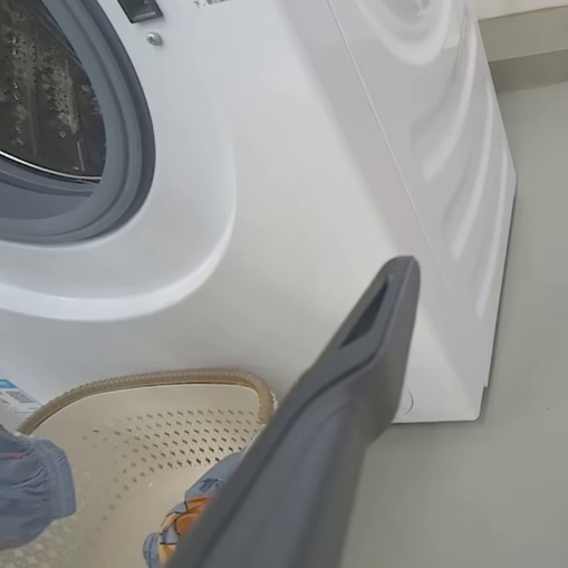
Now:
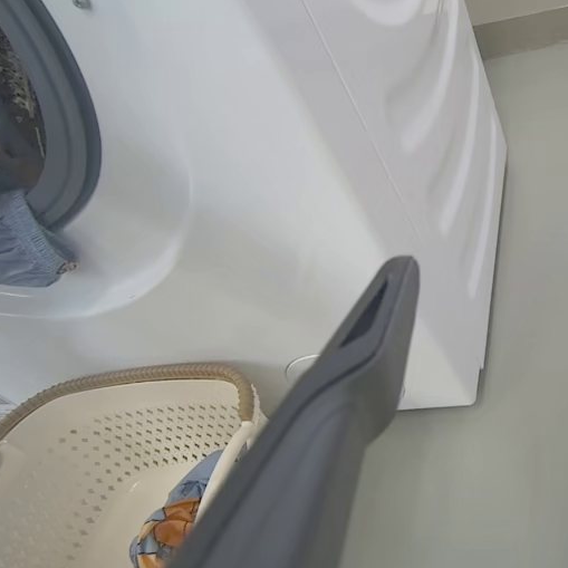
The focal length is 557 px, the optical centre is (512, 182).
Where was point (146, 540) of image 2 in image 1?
[168, 531]
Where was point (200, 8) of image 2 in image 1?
[260, 50]
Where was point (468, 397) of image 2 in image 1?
[472, 413]
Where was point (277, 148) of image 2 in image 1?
[315, 173]
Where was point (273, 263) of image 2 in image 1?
[301, 277]
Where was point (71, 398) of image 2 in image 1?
[97, 399]
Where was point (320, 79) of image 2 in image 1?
[356, 114]
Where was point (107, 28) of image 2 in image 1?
[176, 64]
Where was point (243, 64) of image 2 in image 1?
[293, 99]
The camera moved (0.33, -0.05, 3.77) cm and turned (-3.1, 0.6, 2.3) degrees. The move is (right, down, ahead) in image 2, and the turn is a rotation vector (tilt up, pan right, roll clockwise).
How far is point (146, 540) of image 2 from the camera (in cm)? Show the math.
In image 1: (168, 531)
Lens distortion: too large to triangulate
Depth ≈ 35.9 cm
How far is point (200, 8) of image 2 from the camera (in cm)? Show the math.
In image 1: (260, 50)
Lens distortion: small
Without the rotation = (260, 50) rotated by (3.1, -0.6, -2.3) degrees = (244, 28)
Disparity in x = 244 - 200 = 44 px
Pixels from centre = 244 - 512 = -268 px
Depth = (focal length × move right - pixels from centre × move ahead) / disparity = (557 × 0.33 - (-268) × 3.77) / 44 = (183.81 - (-1010.36)) / 44 = 1194.17 / 44 = 27.1 cm
